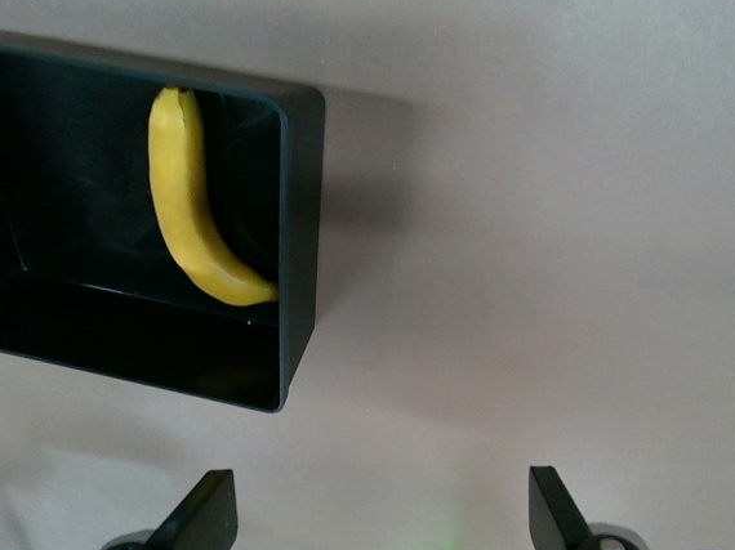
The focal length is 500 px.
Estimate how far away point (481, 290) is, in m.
0.42
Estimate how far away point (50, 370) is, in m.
0.56
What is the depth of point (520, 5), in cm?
31.9
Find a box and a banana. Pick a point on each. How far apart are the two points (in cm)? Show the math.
Box: at (96, 296), depth ≈ 48.0 cm
Banana: at (196, 245), depth ≈ 40.3 cm
Difference in the image plane ≈ 13.9 cm
Depth difference = 48.0 - 40.3 = 7.7 cm
Distance = sqrt(difference in the image plane^2 + depth difference^2) = sqrt(13.9^2 + 7.7^2) = 15.9 cm
